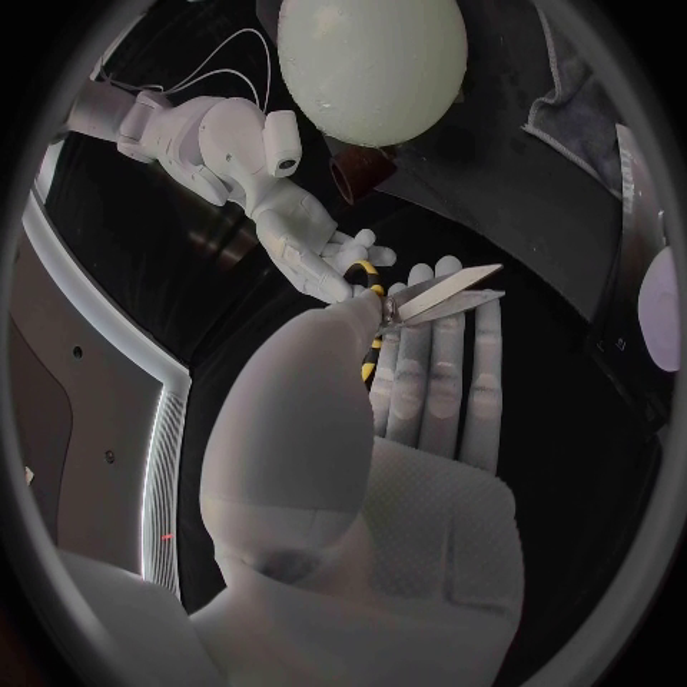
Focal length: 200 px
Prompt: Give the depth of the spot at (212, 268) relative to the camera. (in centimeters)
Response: Approximately 100.4 centimeters.

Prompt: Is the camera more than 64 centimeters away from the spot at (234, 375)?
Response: Yes.

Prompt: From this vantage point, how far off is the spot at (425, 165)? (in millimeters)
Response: The spot at (425, 165) sits about 158 millimeters away.

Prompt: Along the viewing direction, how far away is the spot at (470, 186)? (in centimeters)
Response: Its depth is about 19.4 centimeters.

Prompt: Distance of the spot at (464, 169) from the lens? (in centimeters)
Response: That's 18.5 centimeters.

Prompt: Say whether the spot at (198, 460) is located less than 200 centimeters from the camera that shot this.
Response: Yes.

